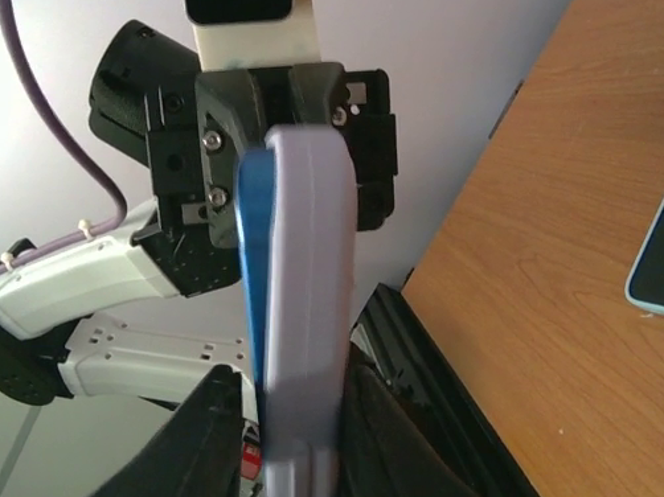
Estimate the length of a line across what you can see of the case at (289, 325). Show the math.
Real span ≈ 1.5 cm
Endpoints: (248, 325), (348, 325)
Span in pixels = 348 - 248 = 100 px
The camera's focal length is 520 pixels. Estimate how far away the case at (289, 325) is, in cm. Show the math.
Distance = focal length * real span / span in pixels = 520 * 1.5 / 100 = 7.8 cm
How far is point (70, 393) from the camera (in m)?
0.455
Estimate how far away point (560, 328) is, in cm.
38.2
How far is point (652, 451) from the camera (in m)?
0.276
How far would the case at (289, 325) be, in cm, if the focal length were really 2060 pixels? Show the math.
Distance = focal length * real span / span in pixels = 2060 * 1.5 / 100 = 30.9 cm
